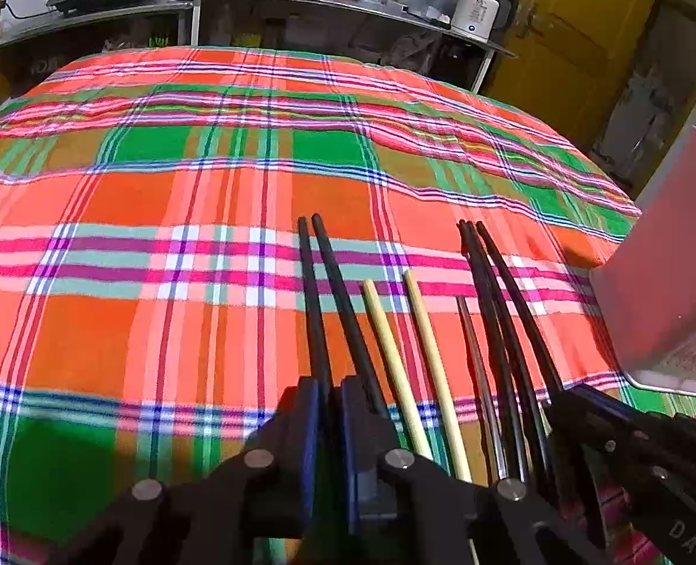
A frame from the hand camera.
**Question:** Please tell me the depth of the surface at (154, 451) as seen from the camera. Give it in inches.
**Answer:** 3.7

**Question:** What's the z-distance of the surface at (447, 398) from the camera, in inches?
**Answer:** 5.2

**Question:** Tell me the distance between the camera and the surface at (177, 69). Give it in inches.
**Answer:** 11.7

